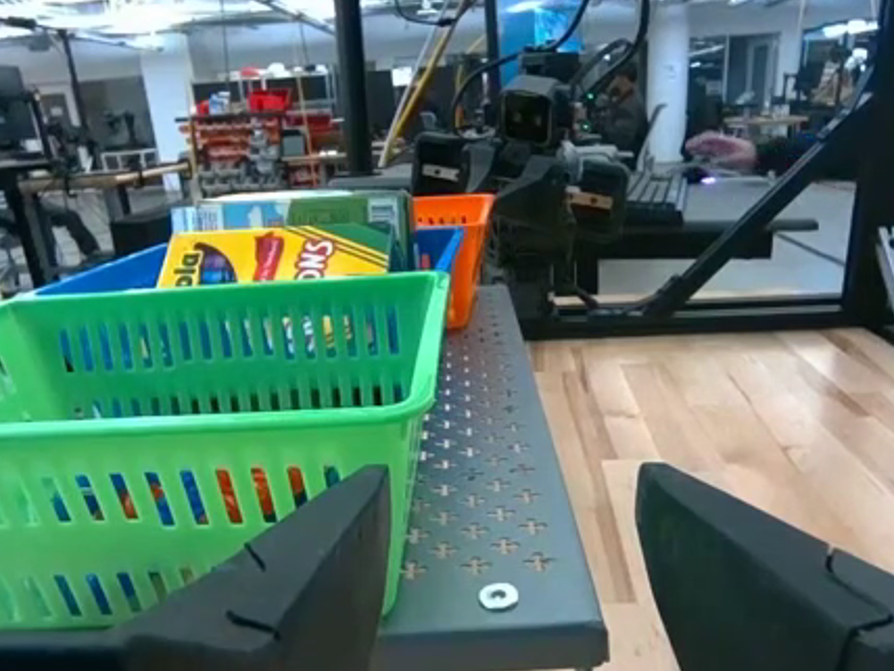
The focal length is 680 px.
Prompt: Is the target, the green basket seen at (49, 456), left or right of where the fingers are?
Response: Left.

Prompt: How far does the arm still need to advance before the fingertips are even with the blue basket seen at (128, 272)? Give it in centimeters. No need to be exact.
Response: 19 cm.

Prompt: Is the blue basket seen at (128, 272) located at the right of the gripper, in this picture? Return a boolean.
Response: False

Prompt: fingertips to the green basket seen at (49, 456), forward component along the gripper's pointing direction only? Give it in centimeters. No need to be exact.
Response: 2 cm.

